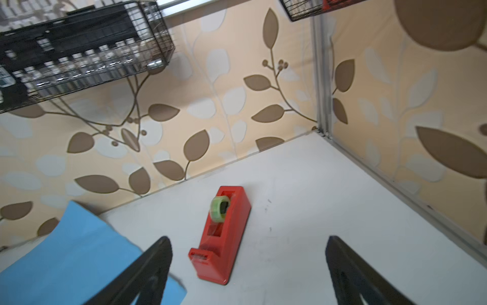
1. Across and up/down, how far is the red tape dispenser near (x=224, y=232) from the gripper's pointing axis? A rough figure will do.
The gripper should go 4 centimetres to the left and 17 centimetres down.
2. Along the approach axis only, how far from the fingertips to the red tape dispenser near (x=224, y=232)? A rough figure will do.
Something like 14 centimetres.
